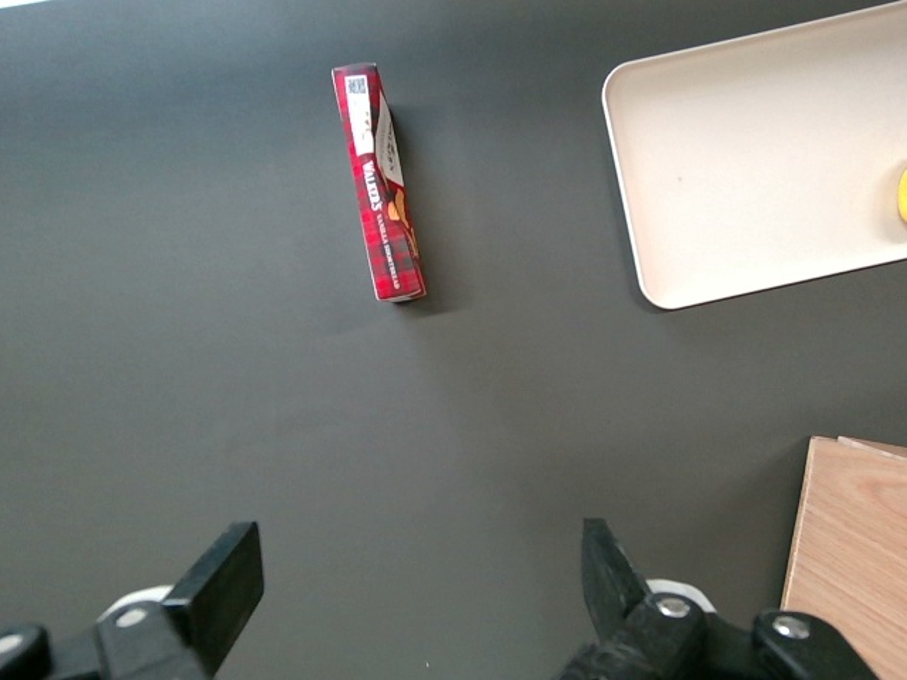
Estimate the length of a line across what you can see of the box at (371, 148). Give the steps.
True size ≈ 21.3 cm
Opposite edges: (355, 65), (402, 300)
Apparent size = √((402 − 355)² + (300 − 65)²) = 240 px
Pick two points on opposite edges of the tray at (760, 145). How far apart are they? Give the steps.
True size ≈ 26.5 cm
Opposite edges: (749, 37), (803, 279)
Apparent size = √((803 − 749)² + (279 − 37)²) = 248 px
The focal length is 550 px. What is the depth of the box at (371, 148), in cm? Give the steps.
Depth = focal length × true size ÷ apparent size = 550 × 21.3 ÷ 240 = 48.8 cm
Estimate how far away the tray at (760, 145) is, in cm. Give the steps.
Depth = focal length × true size ÷ apparent size = 550 × 26.5 ÷ 248 = 58.8 cm
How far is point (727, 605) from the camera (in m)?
0.604
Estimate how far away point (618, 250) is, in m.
0.592
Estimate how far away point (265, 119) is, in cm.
58.8
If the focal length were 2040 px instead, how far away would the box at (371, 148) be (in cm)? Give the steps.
Depth = focal length × true size ÷ apparent size = 2040 × 21.3 ÷ 240 = 181.1 cm
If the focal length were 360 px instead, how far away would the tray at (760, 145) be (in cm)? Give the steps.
Depth = focal length × true size ÷ apparent size = 360 × 26.5 ÷ 248 = 38.5 cm
